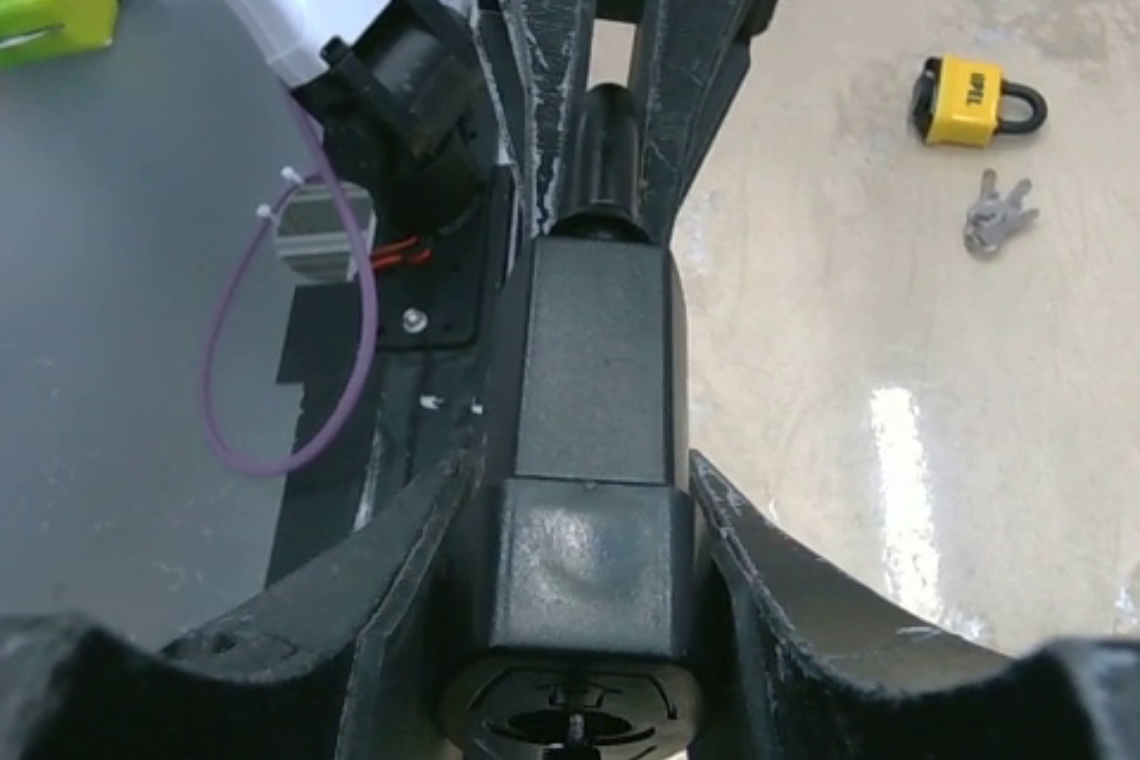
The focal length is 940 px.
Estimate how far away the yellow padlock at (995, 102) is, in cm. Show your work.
Physical size ≈ 7.4 cm
Edges: (913, 98), (1046, 105)
Size in the image = sqrt((1046 - 913)^2 + (105 - 98)^2) = 133 px
Distance = focal length * physical size / size in the image = 940 * 7.4 / 133 = 52.3 cm
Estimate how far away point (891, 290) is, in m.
0.496
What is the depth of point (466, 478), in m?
0.127
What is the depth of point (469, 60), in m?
0.467
